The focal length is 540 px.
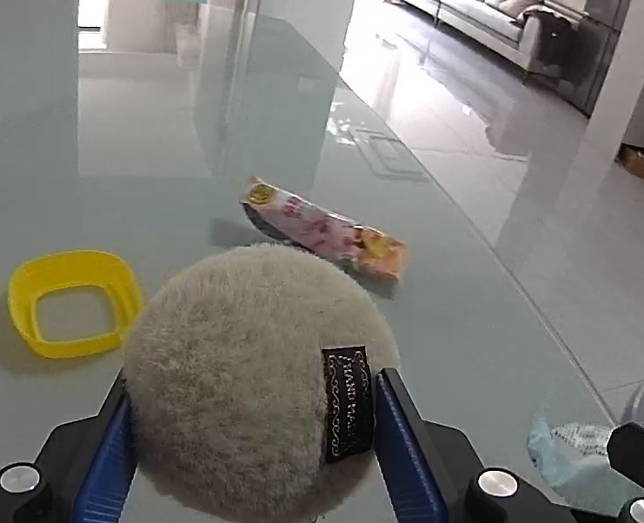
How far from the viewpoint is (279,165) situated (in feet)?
1.544

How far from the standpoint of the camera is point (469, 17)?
480.4cm

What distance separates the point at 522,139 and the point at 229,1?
187.1cm

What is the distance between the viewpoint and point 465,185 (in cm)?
230.7

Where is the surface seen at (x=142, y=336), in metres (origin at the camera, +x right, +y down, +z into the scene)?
(-0.038, 0.016, 0.108)

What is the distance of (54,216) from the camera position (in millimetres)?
344

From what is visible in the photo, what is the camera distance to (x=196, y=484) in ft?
0.329

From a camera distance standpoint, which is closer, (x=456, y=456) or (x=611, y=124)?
(x=456, y=456)

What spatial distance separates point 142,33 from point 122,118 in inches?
13.21

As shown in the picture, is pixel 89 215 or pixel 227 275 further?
pixel 89 215

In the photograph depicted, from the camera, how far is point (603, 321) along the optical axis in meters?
1.716

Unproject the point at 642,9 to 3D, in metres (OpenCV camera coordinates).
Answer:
(2.172, -1.610, 2.766)

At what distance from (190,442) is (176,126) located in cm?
44.6

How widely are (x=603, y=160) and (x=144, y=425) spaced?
3653 mm

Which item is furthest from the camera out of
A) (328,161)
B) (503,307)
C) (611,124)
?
(611,124)

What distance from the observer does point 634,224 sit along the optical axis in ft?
8.084

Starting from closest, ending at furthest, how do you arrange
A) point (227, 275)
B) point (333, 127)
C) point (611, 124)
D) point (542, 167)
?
point (227, 275) < point (333, 127) < point (542, 167) < point (611, 124)

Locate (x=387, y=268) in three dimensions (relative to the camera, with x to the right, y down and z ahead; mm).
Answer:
(44, 5, 358)

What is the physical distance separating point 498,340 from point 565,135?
3.517 metres

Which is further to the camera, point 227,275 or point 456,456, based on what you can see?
point 227,275

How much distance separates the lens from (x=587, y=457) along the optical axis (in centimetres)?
18.6

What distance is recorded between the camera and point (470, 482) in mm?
79

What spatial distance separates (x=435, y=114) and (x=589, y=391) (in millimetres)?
2860
